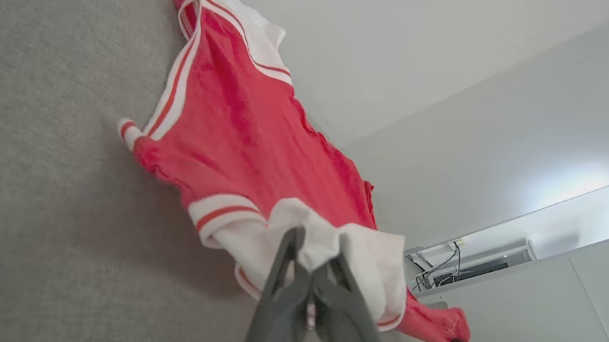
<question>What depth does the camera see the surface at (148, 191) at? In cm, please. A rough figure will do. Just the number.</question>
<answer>20</answer>
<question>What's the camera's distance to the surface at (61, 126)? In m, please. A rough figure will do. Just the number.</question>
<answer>0.17</answer>
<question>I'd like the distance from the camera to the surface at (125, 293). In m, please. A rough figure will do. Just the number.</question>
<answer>0.17</answer>
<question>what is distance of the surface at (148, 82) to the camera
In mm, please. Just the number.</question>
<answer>231</answer>
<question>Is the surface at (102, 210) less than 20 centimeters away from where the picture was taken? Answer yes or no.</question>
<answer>Yes.</answer>
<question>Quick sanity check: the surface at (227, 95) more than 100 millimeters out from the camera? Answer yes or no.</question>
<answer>Yes.</answer>
